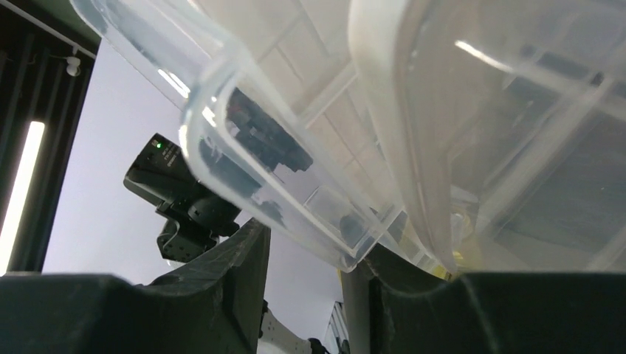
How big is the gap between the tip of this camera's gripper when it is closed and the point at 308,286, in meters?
0.967

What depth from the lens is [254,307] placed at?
0.104 metres

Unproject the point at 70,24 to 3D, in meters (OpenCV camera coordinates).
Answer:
(-1.679, -1.101, 2.220)

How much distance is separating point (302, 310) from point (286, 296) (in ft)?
0.233

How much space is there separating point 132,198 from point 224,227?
2.547ft

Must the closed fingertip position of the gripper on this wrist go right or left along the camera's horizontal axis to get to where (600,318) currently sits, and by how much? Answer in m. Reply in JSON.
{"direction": "right", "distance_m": 0.032}

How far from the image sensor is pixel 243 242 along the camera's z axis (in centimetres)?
10.4

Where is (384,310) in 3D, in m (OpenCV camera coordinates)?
(0.014, 0.025, 0.061)

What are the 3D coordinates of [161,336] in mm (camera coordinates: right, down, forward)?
(-22, 23, 47)

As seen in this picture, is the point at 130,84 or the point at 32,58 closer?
the point at 130,84

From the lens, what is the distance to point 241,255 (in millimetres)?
91

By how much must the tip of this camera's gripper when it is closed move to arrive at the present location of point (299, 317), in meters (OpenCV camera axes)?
(-0.030, 0.437, 0.911)

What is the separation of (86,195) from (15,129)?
1.773 m

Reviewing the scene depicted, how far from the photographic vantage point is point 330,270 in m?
1.060

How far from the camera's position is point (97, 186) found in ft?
3.233

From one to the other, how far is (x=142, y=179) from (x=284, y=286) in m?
0.824

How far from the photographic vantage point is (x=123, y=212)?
3.242 ft

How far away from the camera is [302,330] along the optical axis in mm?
1063

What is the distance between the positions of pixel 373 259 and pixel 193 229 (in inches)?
11.95

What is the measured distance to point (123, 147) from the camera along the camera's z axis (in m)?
0.982

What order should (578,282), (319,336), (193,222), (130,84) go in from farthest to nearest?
(319,336) → (130,84) → (193,222) → (578,282)

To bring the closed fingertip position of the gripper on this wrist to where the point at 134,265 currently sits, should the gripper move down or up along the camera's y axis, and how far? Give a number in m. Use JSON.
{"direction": "down", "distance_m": 0.248}

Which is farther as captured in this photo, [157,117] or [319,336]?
[319,336]

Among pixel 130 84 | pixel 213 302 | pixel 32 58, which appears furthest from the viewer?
pixel 32 58

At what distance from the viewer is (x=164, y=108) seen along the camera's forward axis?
3.216ft

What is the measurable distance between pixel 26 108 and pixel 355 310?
2.901 metres

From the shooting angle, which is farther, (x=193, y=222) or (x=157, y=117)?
(x=157, y=117)
